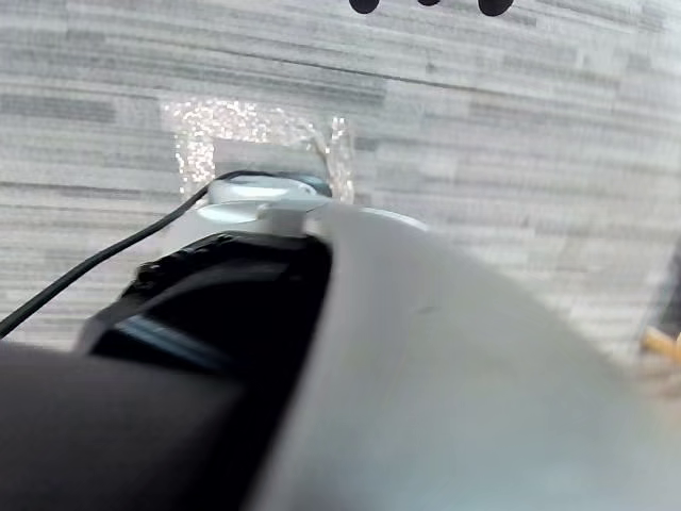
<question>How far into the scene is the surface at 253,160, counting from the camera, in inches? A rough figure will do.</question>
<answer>about 23 in</answer>
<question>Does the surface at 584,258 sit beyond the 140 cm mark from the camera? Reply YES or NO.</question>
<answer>NO</answer>
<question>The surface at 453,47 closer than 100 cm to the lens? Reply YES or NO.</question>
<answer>YES</answer>
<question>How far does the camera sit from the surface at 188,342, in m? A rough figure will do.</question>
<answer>about 0.11 m</answer>
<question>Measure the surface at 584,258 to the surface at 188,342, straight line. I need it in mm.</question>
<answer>about 933 mm</answer>
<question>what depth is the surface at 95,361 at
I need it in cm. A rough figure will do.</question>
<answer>about 8 cm</answer>
